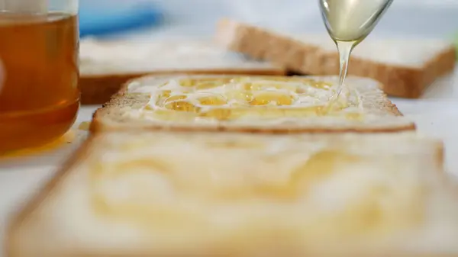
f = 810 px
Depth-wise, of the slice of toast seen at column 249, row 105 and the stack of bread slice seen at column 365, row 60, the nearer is the slice of toast.
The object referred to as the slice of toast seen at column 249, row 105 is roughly 10.7cm long.
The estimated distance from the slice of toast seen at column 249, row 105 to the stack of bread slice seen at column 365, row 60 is 12.0cm.
